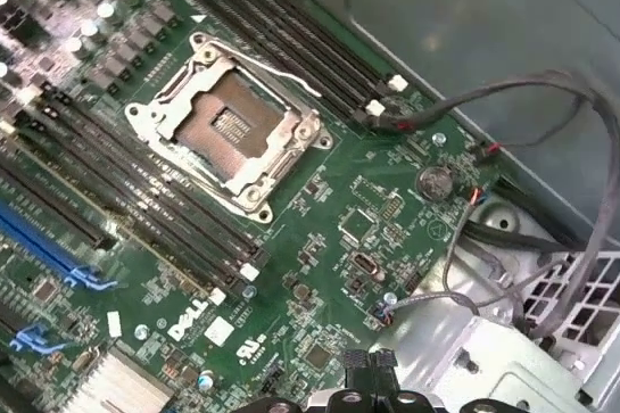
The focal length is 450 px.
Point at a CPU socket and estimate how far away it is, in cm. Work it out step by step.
Position in the image: (223, 122)
Edges: (173, 77), (288, 171)
Apparent size = sqrt((288 - 173)^2 + (171 - 77)^2) = 149 px
True size ≈ 8.4 cm
Distance from the camera = focal length * true size / apparent size = 450 * 8.4 / 149 = 25.4 cm
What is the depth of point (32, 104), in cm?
23.0
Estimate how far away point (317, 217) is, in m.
0.262
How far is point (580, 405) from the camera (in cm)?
19.1
